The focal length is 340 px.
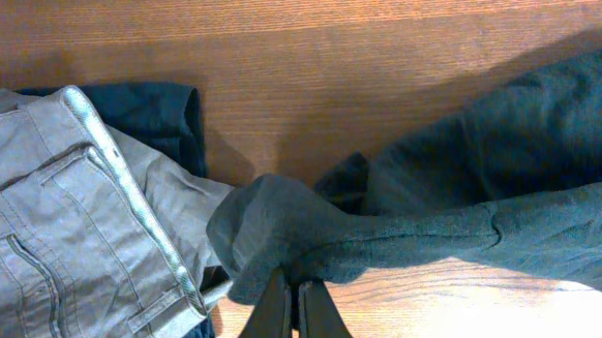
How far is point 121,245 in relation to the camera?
0.289 metres

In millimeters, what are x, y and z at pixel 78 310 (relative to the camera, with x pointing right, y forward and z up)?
(-184, 275, -117)

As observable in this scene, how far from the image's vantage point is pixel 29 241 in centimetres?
28.0

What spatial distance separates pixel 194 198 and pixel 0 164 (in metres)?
0.160

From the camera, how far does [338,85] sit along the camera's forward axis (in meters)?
0.330

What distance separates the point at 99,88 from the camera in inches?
13.19

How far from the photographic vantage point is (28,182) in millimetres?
275

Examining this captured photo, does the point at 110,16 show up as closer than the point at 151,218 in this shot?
No

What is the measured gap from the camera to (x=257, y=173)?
1.101 feet

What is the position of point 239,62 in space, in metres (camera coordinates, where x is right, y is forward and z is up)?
(-0.062, 0.335, 0.107)

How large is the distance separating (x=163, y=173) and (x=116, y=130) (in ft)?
0.214

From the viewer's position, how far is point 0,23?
1.150 ft

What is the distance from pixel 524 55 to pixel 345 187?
8.42 inches

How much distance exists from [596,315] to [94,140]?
490 millimetres

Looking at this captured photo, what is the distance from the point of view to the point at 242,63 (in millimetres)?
335

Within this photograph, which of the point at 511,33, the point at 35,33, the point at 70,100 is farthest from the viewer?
the point at 35,33

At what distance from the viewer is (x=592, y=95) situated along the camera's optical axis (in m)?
0.297

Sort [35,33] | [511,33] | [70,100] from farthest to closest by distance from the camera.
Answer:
[35,33]
[511,33]
[70,100]

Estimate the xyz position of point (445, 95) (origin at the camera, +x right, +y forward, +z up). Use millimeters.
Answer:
(139, 324, 71)

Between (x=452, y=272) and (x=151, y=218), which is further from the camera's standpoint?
(x=452, y=272)

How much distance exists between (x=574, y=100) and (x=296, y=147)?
255mm

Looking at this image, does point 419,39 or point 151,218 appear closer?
point 151,218

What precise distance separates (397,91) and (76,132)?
29.2 centimetres
